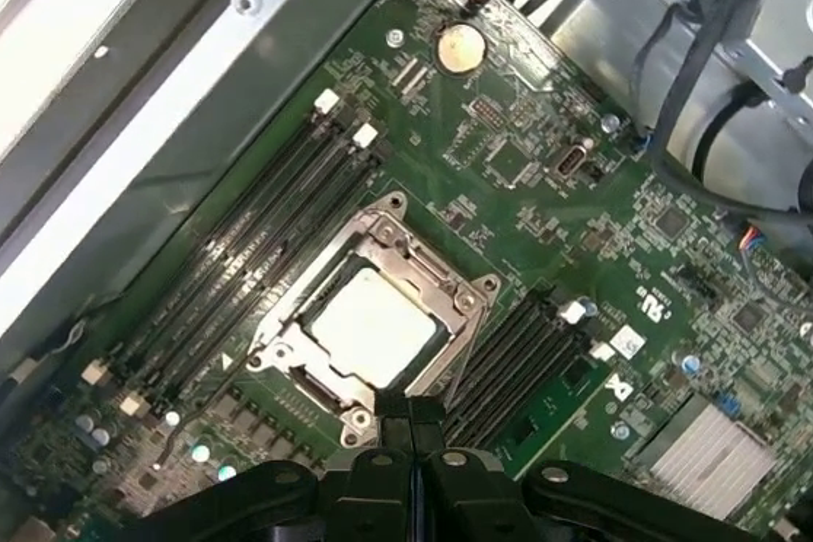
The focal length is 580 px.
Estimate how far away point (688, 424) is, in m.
0.261
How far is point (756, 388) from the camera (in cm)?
26.9
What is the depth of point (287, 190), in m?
0.248
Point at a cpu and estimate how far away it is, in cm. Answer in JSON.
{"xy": [372, 321], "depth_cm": 25.0}
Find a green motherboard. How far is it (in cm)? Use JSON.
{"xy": [551, 178], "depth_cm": 25.6}
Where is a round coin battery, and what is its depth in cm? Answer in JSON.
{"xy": [458, 47], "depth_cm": 24.3}
